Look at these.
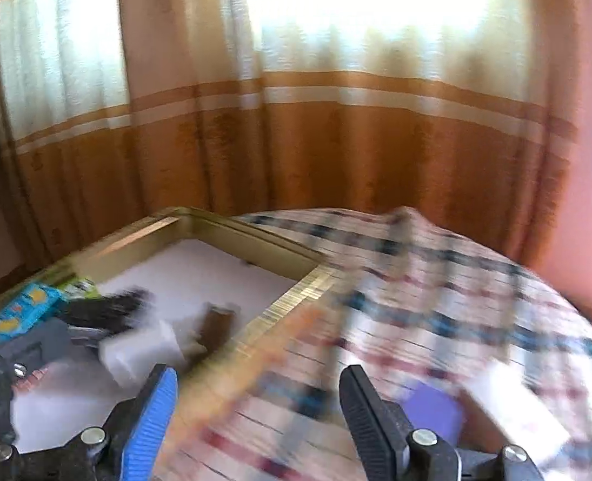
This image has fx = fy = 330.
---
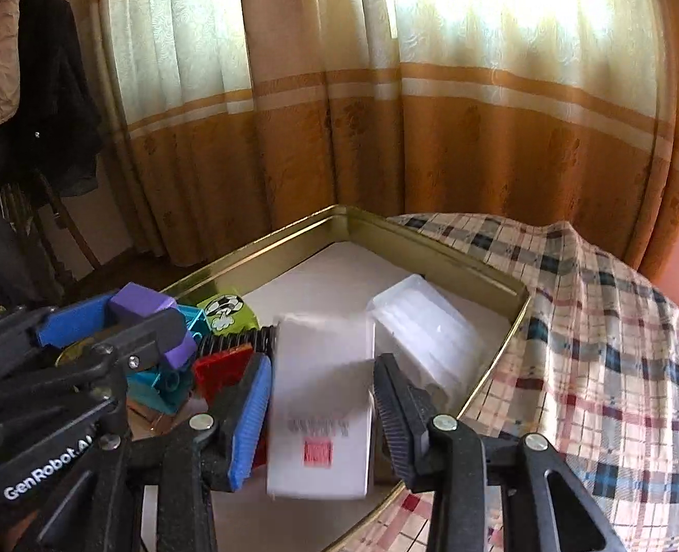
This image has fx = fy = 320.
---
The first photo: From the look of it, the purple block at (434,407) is 17.0 cm from the camera.
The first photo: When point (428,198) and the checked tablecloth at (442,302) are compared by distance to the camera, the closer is the checked tablecloth at (442,302).
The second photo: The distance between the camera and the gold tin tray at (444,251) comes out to 24.6 cm.
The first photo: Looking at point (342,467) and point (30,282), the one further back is point (30,282).
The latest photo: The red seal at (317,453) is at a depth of 9.7 cm.
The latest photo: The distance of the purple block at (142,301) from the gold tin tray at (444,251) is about 21.5 cm.
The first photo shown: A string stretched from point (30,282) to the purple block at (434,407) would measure 32.5 cm.
